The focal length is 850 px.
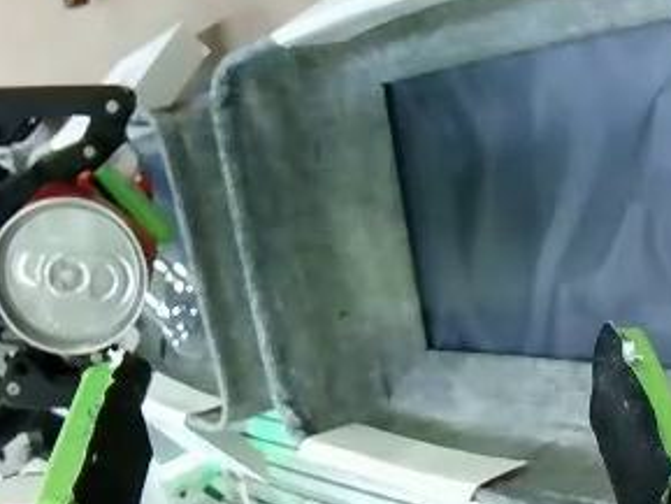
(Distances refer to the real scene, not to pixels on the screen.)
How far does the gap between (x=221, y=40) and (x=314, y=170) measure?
195mm

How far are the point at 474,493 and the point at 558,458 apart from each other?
1.89 inches

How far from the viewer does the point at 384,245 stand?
49.1 centimetres

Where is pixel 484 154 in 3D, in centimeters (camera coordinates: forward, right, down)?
(42.8, 7.6, -4.9)

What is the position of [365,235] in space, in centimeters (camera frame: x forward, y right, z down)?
(48.9, 1.8, -0.9)

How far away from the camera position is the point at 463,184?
0.446 metres

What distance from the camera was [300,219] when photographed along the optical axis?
18.67 inches

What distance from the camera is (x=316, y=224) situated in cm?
48.0

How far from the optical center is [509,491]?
1.214 feet

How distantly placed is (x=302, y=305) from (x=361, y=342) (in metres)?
0.045

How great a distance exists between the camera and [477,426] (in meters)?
0.455

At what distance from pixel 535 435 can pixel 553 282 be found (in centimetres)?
8.4

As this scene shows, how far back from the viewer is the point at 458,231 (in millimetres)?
457

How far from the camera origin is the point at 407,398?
497mm

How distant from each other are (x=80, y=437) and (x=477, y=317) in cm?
35.3

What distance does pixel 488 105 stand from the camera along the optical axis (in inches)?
16.39

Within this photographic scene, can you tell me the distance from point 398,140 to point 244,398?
7.48 inches

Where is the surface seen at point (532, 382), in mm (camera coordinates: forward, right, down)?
(430, 102, 69)
